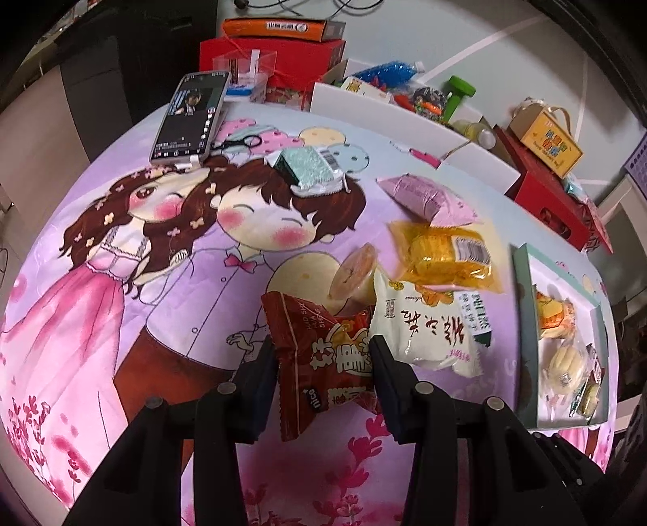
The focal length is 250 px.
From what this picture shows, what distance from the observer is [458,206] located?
0.645 feet

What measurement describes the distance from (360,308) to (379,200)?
0.412 feet

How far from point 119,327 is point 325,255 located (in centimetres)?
18.0

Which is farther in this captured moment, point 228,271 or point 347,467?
point 228,271

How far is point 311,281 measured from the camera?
190mm

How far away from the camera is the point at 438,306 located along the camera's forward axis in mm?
154

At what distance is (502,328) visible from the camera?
0.208 m

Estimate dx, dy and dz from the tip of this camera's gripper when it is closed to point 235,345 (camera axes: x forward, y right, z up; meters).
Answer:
(0.029, -0.060, -0.012)

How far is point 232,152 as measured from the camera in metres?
0.247

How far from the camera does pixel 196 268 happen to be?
0.177 m

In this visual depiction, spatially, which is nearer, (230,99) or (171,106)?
(171,106)

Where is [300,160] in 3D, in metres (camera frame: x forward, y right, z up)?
(0.223, -0.021, 0.115)

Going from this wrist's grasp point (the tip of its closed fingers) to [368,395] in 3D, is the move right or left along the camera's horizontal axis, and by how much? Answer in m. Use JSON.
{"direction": "right", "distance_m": 0.021}

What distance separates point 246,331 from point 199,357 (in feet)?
0.128

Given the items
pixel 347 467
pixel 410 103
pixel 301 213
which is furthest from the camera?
pixel 410 103

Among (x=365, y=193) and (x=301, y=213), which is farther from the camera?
(x=365, y=193)

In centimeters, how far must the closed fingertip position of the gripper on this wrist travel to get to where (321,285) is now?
6.7

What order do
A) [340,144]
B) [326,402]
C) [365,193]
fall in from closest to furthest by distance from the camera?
[326,402] → [365,193] → [340,144]

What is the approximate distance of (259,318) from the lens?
0.559ft

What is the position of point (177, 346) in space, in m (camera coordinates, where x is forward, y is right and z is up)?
(0.151, -0.103, -0.048)

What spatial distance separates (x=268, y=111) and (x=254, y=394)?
14.67 inches

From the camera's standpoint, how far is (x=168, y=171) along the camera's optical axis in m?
0.218

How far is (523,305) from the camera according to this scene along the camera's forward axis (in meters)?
0.217

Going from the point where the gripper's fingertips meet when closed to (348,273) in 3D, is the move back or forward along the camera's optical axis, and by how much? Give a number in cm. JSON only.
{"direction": "forward", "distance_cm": 5.4}

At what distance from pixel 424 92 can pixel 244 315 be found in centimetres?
62.7

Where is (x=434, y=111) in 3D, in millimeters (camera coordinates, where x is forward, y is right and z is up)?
(446, 266, 394)
